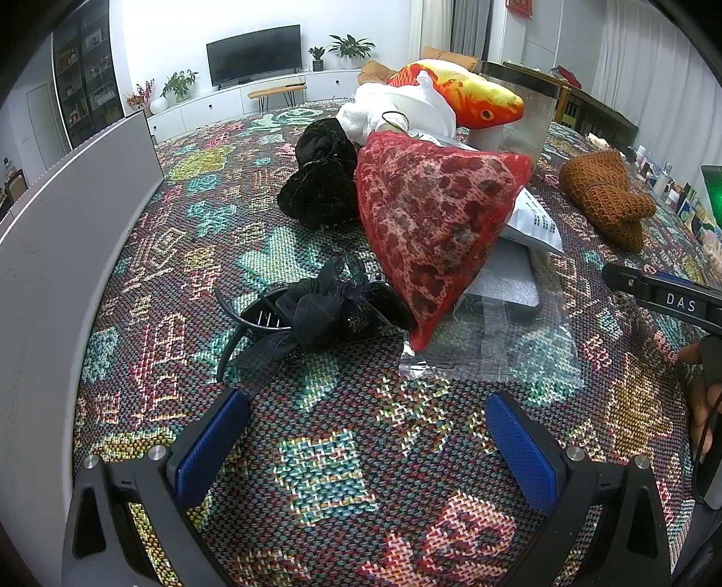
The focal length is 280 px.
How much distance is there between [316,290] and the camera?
11.6cm

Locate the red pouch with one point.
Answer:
[434, 225]

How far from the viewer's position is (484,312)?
138mm

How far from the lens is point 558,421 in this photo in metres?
0.098

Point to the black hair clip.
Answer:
[315,312]

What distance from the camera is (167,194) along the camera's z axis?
23.7 cm

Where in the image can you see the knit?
(603,198)

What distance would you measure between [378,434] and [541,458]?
0.206ft

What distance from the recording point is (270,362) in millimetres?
117

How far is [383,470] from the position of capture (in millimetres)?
91

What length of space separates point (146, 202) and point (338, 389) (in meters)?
0.283

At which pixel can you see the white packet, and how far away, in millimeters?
(537, 221), 139 millimeters

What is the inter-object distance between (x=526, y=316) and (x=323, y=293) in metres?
0.109

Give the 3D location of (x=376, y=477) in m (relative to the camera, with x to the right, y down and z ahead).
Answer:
(0.006, 0.069, 0.089)

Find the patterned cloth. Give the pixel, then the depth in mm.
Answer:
[315,458], 93 mm

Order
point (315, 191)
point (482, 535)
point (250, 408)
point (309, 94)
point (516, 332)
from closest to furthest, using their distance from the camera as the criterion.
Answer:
1. point (482, 535)
2. point (250, 408)
3. point (516, 332)
4. point (315, 191)
5. point (309, 94)

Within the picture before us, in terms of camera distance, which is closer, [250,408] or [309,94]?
[250,408]

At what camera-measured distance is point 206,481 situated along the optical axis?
6.4 centimetres

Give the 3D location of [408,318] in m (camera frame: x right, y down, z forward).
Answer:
(0.020, 0.010, 0.115)

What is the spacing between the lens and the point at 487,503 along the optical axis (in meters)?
0.079

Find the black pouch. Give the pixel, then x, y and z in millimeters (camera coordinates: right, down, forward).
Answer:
[319,180], at (-24, -68, 157)

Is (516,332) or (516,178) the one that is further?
(516,332)

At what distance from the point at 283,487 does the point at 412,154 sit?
0.448 ft
